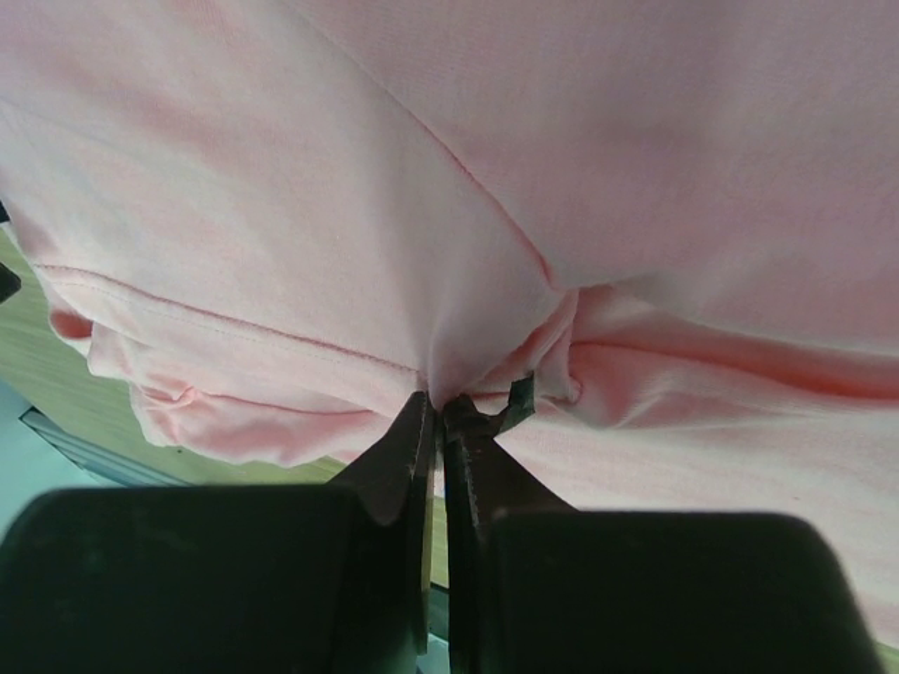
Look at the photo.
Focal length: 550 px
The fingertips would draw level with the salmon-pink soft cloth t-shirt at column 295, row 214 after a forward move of 20 mm.
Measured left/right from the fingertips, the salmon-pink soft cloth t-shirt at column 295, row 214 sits 33 mm left.
